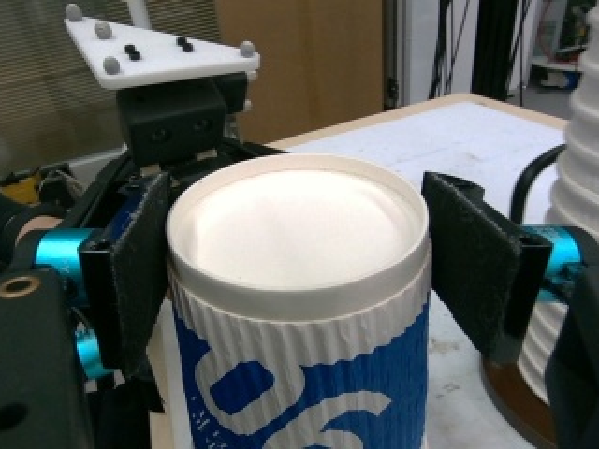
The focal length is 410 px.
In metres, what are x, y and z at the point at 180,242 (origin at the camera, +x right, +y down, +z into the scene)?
(-0.027, 0.004, 0.089)

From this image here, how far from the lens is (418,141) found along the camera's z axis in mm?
561

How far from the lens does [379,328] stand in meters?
0.080

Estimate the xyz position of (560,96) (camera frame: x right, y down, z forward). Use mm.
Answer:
(1505, -744, 2480)

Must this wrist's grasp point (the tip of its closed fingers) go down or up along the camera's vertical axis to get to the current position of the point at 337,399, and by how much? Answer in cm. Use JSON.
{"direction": "down", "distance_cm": 2.9}

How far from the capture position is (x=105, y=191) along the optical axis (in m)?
0.170

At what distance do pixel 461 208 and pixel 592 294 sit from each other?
3.0 centimetres

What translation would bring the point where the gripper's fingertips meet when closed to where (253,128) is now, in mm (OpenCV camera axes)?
(-223, -473, 1844)

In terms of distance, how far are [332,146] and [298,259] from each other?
50.5cm

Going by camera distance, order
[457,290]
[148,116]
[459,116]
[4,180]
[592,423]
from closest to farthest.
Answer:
[592,423] → [457,290] → [148,116] → [459,116] → [4,180]

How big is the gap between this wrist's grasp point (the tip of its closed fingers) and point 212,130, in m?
0.084

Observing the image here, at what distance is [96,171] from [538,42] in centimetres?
278.8

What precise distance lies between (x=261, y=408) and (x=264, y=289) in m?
0.028

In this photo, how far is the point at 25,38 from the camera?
1.914 m

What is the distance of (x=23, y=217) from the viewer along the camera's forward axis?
0.270 metres

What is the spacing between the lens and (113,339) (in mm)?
74

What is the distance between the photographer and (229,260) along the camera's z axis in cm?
8.4

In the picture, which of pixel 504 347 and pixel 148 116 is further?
pixel 148 116

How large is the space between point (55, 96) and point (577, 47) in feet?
9.913

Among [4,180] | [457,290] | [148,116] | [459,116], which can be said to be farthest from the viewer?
[4,180]

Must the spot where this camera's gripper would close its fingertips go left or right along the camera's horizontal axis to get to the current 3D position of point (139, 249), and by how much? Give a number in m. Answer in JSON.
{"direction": "left", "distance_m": 0.032}

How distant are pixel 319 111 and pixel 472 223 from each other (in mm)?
1990

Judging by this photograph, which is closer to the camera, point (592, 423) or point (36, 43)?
point (592, 423)

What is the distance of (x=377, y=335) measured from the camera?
0.080 metres

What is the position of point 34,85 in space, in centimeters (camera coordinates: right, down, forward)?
(-140.3, -74.1, 202.6)

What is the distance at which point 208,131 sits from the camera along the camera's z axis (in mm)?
172

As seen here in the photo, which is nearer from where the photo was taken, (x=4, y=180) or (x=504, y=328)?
(x=504, y=328)
